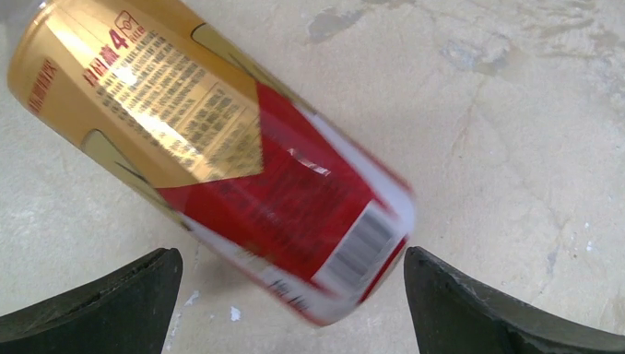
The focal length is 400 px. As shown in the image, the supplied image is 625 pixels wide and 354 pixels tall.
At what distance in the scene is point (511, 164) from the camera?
23.0 centimetres

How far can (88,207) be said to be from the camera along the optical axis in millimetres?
175

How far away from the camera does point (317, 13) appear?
0.667 ft

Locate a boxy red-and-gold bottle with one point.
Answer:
(209, 140)

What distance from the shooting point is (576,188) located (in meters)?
0.241

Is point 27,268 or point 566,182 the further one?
point 566,182

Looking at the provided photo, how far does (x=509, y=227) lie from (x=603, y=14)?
0.485 feet

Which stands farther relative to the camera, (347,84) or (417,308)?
(347,84)

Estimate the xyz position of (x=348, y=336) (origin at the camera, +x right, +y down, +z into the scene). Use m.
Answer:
(0.019, 0.083, 0.204)

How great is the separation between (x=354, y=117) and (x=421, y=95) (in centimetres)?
4.1

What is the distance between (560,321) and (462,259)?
0.146 metres

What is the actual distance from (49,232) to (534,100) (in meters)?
0.264

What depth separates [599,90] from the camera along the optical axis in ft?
0.811

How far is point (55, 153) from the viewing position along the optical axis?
17.3 centimetres

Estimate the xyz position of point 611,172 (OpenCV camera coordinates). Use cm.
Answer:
(18.8, -0.3, 24.8)

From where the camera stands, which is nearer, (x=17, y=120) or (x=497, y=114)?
(x=17, y=120)

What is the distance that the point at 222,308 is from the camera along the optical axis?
0.619 ft

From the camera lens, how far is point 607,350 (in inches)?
2.17
